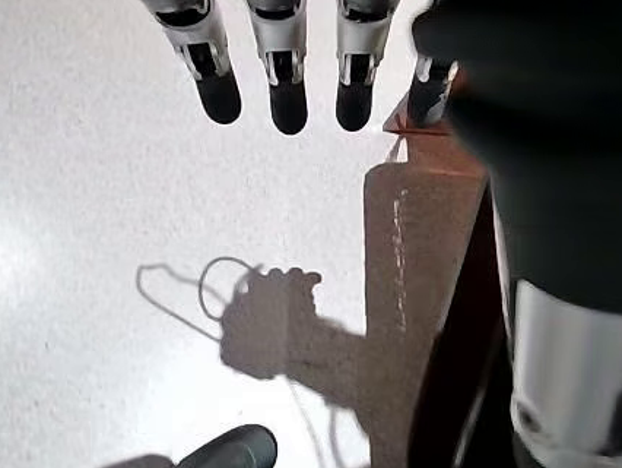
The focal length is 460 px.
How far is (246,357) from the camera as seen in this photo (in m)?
0.51

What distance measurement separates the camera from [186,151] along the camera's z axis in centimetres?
58.4

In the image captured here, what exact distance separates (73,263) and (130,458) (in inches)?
8.66

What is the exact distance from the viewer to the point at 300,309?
54.1 centimetres

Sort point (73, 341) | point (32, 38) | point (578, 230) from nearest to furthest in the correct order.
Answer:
point (578, 230) → point (73, 341) → point (32, 38)

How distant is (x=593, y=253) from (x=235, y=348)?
1.589 ft

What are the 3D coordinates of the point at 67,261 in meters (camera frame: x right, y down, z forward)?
(-0.276, 0.031, 0.512)

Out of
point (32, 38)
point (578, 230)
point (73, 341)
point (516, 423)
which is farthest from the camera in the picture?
point (32, 38)

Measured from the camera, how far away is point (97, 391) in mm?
474

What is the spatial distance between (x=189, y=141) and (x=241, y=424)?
352 mm

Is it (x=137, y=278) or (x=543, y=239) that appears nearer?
(x=543, y=239)

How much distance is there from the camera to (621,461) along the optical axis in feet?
0.29

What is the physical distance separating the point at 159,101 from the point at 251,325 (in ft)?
1.04

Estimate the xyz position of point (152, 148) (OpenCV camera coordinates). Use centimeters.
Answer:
(-20.1, -10.8, 57.7)

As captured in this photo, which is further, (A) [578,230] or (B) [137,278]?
(B) [137,278]

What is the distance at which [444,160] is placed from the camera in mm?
647

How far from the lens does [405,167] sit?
632 millimetres

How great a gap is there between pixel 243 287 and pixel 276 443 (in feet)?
0.58

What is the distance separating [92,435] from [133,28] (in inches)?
20.54

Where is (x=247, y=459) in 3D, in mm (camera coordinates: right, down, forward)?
(-65, 229, 456)

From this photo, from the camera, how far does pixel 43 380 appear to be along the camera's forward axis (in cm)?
46.7

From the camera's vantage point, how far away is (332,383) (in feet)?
1.71

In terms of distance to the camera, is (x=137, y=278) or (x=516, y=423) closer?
(x=516, y=423)
